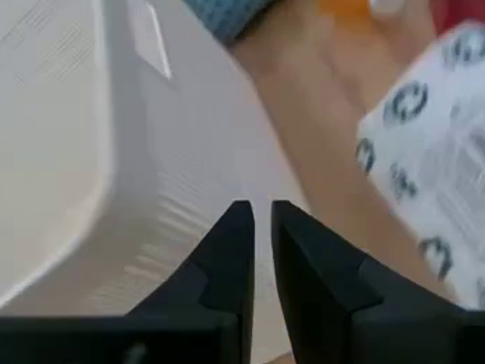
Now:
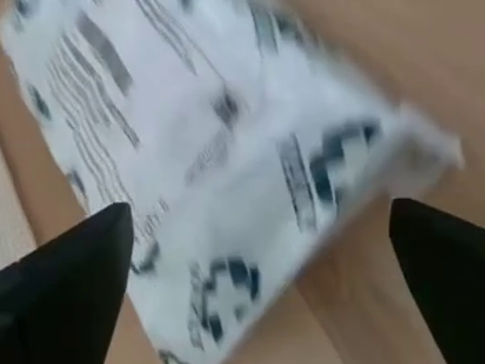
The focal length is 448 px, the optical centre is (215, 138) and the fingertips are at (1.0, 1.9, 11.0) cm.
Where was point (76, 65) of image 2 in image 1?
[462, 164]
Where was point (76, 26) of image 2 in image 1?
[468, 138]
